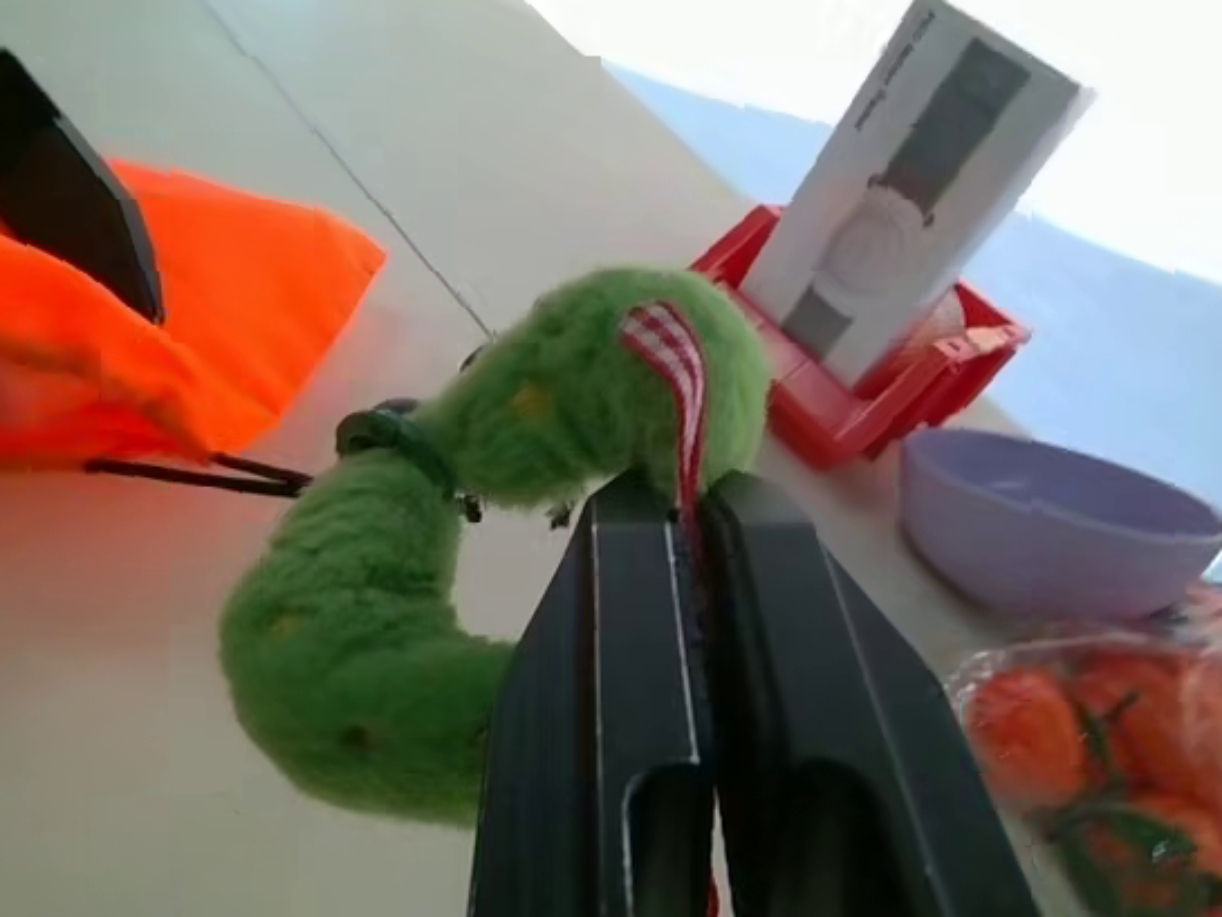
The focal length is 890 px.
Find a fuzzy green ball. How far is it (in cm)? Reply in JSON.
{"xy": [447, 563], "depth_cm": 10.8}
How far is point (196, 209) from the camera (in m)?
0.276
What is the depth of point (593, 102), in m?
0.696
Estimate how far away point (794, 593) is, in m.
0.070
